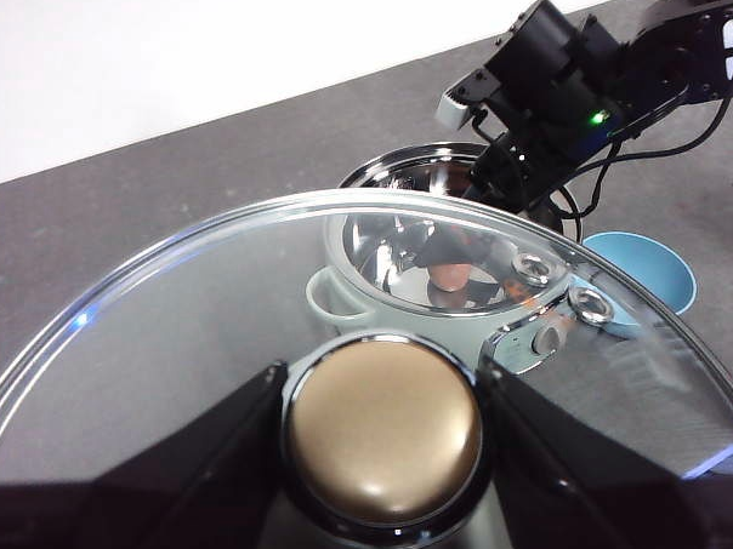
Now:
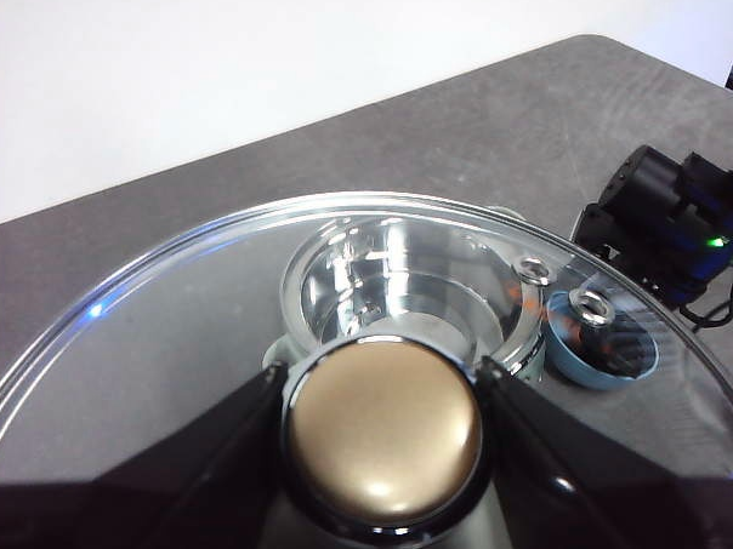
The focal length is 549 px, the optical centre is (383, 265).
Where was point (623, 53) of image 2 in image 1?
hidden
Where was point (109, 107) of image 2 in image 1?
[163, 54]
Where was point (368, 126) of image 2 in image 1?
[412, 81]
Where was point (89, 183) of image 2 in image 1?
[142, 130]
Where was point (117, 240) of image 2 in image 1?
[168, 183]
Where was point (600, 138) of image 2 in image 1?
hidden
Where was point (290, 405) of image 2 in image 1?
moved
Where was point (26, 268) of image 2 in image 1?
[84, 206]
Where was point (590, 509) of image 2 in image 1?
on the gripper
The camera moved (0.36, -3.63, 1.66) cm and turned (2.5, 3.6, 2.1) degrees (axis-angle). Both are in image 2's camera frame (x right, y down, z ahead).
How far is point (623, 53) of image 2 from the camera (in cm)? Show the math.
In image 1: hidden, so can't triangulate
Depth by eye ≈ 108.6 cm
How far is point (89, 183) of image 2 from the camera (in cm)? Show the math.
In image 1: (142, 130)
Lens distortion: small
Without the rotation = (142, 130) rotated by (-2.5, -3.6, -2.1) degrees = (98, 161)
Parallax in y = 161 − 183 = -22 px
Pixels from centre = 161 − 265 = -104 px
Depth = (focal length × move down − pixels from centre × move ahead) / parallax = (549 × (-3.63) − (-104) × 1.66) / (-22) = (-1992.87 − (-172.64)) / (-22) = -1820.23 / (-22) = 82.7 cm
